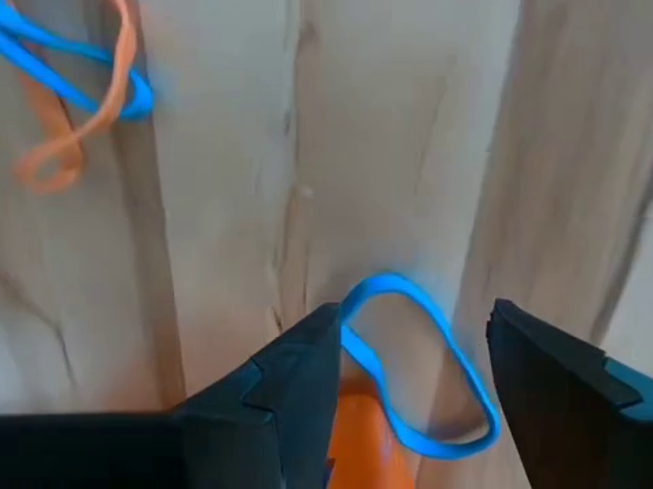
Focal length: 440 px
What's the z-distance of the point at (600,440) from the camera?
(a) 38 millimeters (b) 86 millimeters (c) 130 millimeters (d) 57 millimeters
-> d
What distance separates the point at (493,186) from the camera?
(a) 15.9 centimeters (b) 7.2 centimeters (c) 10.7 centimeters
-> c
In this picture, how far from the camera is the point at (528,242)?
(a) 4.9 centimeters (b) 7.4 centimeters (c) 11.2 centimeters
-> c
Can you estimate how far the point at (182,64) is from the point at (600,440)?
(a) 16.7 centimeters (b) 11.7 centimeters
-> b
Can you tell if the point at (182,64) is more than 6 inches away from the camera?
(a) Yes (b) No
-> b
